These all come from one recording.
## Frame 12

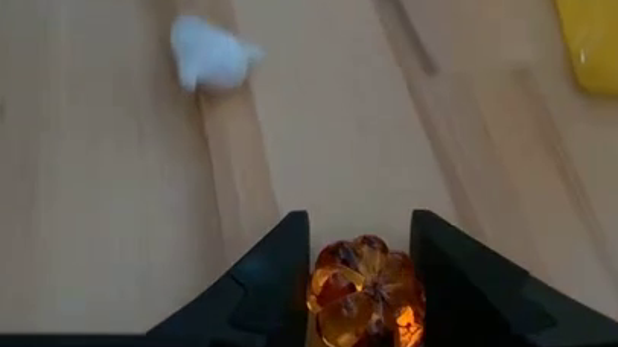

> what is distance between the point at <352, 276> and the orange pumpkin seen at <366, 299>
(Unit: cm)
0.4 cm
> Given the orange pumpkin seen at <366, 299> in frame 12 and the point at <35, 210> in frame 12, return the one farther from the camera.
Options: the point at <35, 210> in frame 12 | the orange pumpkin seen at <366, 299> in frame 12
the point at <35, 210> in frame 12
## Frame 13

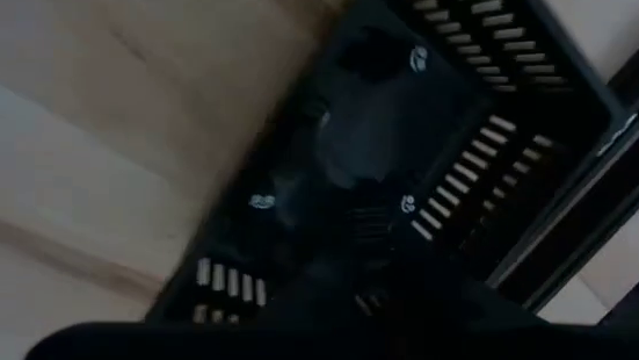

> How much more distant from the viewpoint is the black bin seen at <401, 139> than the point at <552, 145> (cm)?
2.3 cm
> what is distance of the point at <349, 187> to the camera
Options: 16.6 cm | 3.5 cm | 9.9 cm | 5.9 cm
16.6 cm
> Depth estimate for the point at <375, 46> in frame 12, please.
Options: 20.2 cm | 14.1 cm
14.1 cm
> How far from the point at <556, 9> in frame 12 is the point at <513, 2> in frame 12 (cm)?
1.4 cm
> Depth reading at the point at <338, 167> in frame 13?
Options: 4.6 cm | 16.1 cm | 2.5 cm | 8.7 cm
16.1 cm
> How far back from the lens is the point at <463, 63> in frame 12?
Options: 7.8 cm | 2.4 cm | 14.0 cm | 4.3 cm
14.0 cm
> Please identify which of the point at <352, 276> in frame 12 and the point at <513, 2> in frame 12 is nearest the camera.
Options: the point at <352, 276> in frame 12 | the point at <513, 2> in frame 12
the point at <352, 276> in frame 12
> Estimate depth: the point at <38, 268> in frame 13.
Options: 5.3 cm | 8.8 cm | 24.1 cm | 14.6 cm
14.6 cm
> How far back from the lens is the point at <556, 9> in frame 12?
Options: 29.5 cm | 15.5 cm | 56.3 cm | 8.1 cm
15.5 cm
